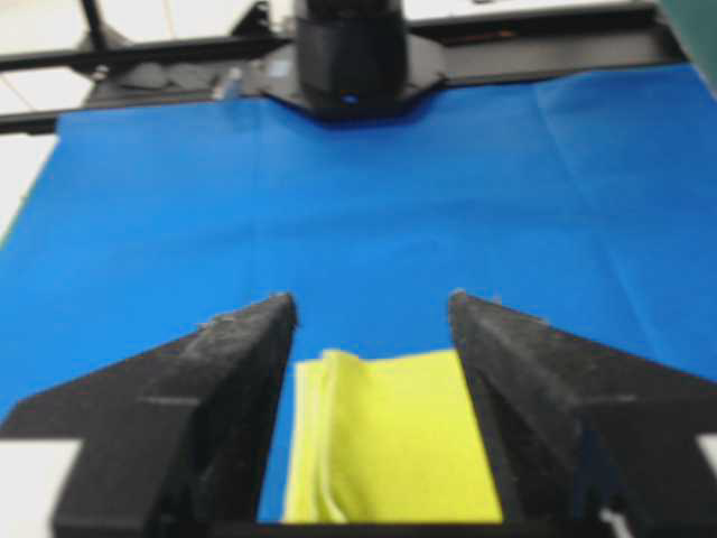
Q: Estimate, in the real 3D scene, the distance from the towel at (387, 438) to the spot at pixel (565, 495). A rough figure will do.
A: Approx. 338 millimeters.
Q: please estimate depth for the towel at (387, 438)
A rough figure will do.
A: Approx. 448 millimeters.
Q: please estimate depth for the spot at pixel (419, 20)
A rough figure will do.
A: Approx. 972 millimeters.
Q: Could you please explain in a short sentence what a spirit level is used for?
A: A spirit level is used to check whether a surface is perfectly horizontal or vertical.
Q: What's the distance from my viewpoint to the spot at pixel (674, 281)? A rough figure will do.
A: Approx. 553 millimeters.
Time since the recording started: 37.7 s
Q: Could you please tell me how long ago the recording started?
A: 37.7 seconds
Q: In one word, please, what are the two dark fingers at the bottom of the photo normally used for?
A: Grasping
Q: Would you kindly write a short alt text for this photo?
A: Two dark gripper fingers reach toward a yellow cloth lying on a blue surface.
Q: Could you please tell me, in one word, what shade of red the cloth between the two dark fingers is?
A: Yellow
